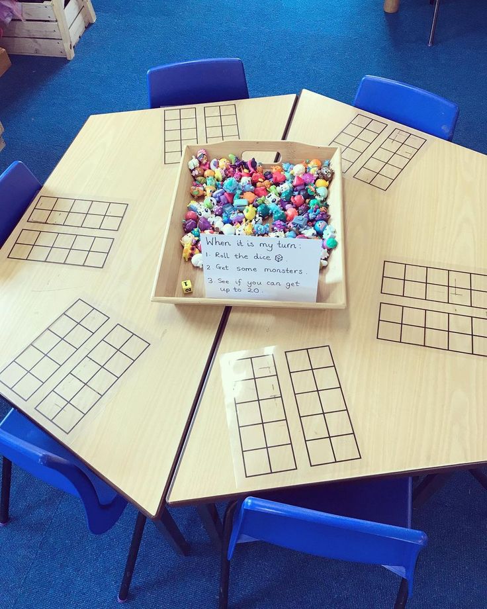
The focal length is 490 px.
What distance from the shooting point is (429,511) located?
153 centimetres

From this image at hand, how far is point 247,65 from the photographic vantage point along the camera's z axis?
2975mm

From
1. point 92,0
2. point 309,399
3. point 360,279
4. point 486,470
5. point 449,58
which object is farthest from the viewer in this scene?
point 92,0

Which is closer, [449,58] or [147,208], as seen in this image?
[147,208]

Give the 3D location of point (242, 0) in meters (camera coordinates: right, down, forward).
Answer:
(-0.01, -2.14, 3.45)

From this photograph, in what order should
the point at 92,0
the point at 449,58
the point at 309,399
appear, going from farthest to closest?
1. the point at 92,0
2. the point at 449,58
3. the point at 309,399

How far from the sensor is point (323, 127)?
1.55m

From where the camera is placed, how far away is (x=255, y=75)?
2.93 metres

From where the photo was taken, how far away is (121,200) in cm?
142

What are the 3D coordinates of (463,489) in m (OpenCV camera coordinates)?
(0.70, 0.59, 1.57)

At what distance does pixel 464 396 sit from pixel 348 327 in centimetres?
28

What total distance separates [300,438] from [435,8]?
116 inches

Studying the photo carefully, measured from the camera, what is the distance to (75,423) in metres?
1.02

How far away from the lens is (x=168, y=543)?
151cm

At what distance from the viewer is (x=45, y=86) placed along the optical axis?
3.00 meters

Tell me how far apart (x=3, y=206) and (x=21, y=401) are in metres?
0.62

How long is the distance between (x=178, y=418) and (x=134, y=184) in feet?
2.51

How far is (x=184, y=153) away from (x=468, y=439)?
1.03 m

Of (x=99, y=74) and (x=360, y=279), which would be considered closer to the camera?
(x=360, y=279)

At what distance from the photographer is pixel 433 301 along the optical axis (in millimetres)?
1158

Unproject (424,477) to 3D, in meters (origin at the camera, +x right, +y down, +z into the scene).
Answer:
(0.53, 0.50, 1.43)

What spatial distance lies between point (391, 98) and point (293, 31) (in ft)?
6.46

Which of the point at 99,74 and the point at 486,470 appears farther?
the point at 99,74
